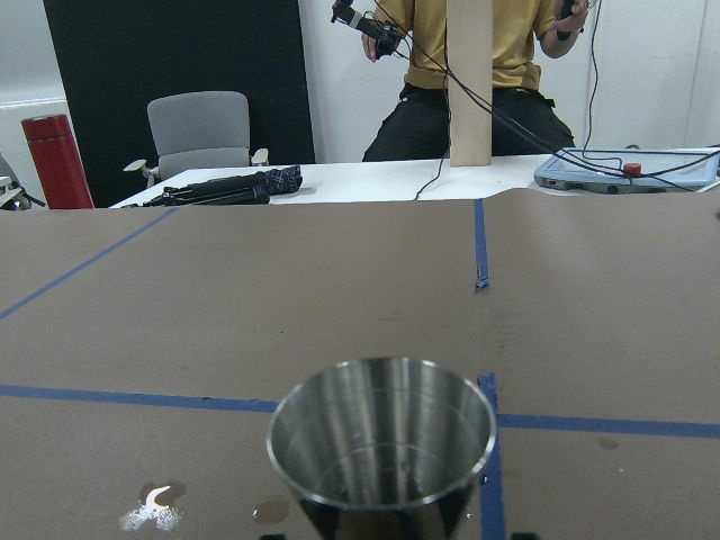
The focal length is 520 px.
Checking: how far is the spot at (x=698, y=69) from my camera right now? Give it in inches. 85.4 in
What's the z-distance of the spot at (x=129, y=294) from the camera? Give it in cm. 46.7 cm
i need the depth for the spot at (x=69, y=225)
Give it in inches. 26.7 in
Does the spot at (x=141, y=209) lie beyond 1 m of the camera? no
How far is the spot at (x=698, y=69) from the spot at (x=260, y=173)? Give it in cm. 205.9 cm
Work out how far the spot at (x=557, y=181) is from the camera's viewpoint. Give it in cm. 97.5 cm
